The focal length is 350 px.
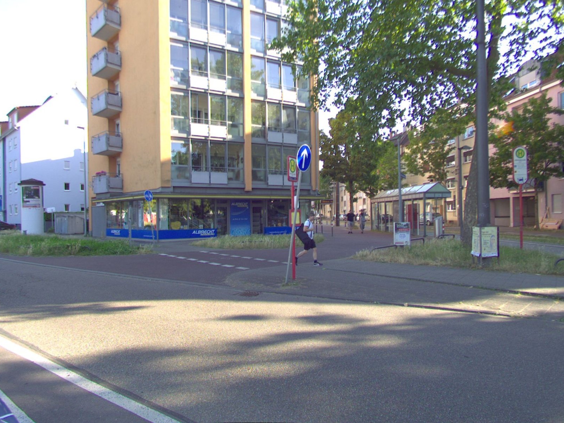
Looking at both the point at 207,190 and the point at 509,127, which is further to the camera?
the point at 509,127

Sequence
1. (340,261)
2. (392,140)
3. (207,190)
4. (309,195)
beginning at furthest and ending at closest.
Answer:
(309,195)
(207,190)
(392,140)
(340,261)

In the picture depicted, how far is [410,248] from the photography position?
1406 centimetres

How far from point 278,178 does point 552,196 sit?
24.8 metres

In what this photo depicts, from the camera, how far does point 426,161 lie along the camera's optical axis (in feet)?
140

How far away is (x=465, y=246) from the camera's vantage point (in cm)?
1349

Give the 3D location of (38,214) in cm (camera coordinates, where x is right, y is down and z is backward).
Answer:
(-1720, 22, -2362)

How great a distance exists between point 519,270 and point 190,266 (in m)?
9.60

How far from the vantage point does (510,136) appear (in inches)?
1235

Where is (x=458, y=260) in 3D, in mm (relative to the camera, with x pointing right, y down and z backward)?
(5664, 1529, -11786)

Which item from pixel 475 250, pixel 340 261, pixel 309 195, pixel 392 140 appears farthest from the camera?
pixel 309 195

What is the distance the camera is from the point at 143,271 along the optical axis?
411 inches

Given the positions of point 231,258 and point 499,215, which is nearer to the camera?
point 231,258

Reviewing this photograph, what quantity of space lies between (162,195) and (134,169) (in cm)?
475

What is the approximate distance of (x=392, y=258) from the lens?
1239 centimetres

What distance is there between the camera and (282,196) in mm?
23085

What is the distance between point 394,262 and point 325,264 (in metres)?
2.30

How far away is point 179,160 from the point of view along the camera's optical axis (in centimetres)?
2157

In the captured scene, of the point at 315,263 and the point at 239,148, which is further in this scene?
the point at 239,148

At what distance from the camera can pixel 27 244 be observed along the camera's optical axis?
1610 centimetres

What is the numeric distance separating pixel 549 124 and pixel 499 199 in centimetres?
1034

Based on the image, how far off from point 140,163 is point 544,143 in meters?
29.6

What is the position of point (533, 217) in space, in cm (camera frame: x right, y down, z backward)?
(2718, 63, -4030)
